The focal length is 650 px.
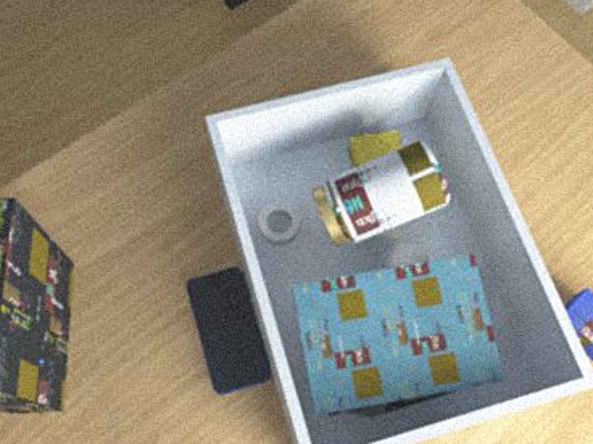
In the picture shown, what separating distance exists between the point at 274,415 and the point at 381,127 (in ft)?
1.31

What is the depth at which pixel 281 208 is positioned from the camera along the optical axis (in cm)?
81.2

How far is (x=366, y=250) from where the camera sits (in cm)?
81.6

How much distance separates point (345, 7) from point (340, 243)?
1.300ft

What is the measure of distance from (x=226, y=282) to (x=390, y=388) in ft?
0.77

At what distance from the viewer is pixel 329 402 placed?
67.4 centimetres

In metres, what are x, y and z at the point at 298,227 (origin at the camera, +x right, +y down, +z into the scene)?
(0.003, 0.007, 0.803)

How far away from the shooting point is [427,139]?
2.878ft

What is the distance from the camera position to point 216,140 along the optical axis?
0.73 m

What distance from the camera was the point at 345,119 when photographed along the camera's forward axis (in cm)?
82.8

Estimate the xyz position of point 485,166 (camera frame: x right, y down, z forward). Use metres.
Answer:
(0.214, -0.063, 0.742)

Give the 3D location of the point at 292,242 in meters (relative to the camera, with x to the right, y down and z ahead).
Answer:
(-0.005, 0.025, 0.816)

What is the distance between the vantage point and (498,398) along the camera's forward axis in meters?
0.76

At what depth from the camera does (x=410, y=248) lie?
2.627ft

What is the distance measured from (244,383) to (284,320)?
0.09 m

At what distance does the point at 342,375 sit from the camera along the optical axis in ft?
2.23
